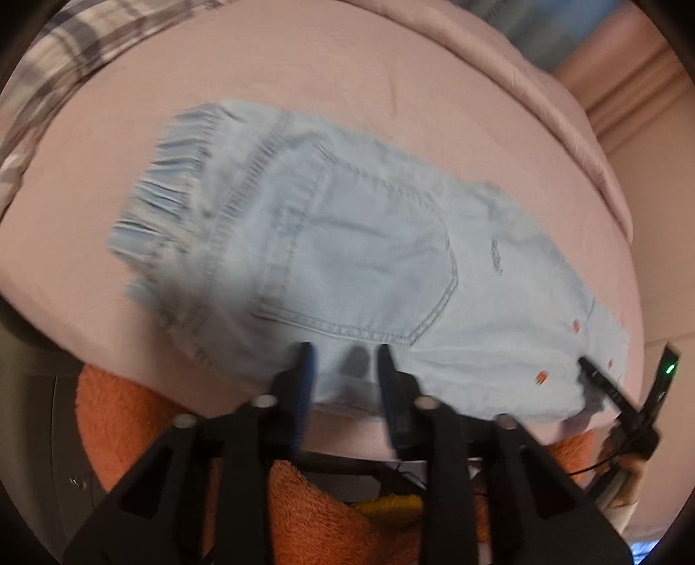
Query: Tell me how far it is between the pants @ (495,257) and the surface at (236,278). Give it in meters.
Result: 0.177 m
